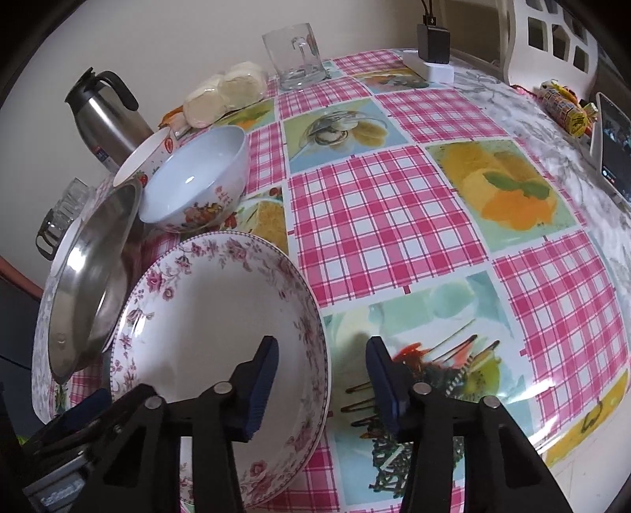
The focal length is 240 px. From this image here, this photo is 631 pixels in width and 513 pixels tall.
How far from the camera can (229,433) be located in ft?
0.20

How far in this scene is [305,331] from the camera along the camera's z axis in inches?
4.87

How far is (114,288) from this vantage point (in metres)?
0.13

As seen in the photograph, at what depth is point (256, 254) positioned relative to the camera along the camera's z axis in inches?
5.67

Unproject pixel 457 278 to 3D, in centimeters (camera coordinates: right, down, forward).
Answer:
(8.1, 0.0, 12.7)

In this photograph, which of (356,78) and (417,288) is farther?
(356,78)

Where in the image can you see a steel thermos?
(106, 118)

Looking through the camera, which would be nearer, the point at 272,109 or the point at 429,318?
the point at 429,318

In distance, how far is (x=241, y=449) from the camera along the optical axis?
111 mm

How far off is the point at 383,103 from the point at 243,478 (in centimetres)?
36.1

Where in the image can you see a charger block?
(434,39)

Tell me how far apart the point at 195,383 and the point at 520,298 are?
0.21 m

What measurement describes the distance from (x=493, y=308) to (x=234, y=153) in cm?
23.5

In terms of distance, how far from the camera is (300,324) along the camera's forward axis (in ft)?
0.42

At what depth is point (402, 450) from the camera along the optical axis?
0.313ft

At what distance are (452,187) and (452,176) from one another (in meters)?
0.01

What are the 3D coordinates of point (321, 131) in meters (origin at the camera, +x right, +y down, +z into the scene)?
(0.001, -0.155, 0.222)

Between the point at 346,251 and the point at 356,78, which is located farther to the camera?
the point at 356,78

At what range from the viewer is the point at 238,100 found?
302mm

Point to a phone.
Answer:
[613,150]

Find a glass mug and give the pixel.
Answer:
(295,55)
